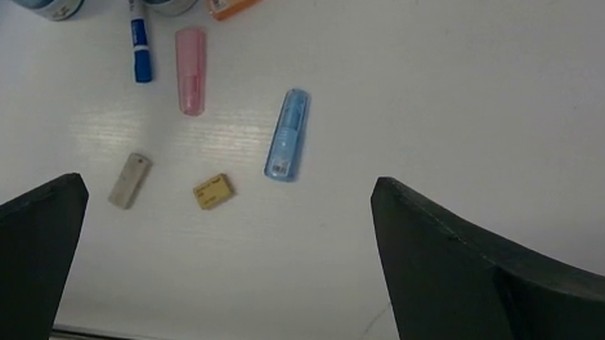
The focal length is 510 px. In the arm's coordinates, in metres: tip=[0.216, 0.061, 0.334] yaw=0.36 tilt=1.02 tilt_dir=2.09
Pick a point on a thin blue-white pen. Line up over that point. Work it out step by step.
Thin blue-white pen: at (144, 74)
Going straight down, the gripper lands at: (333, 189)
Gap right in the picture ≈ -0.181 m
Gap up in the picture ≈ 0.112 m
Picture right, in the arm's axes = (cos(yaw), sin(yaw)) = (cos(0.36), sin(0.36)) = (0.936, 0.352)
Picture up, in the arm's axes = (-sin(yaw), cos(yaw)) = (-0.352, 0.936)
Move = gap right * picture right + gap up * picture up = -0.181 * (0.936, 0.352) + 0.112 * (-0.352, 0.936) = (-0.209, 0.041) m
Target = tip + move = (0.216, 0.061) + (-0.209, 0.041) = (0.007, 0.102) m
Length of the move = sqrt((-0.209)^2 + 0.041^2) = 0.213 m
Lined up already (within 0.02 m)? 0.213 >= 0.02, so no
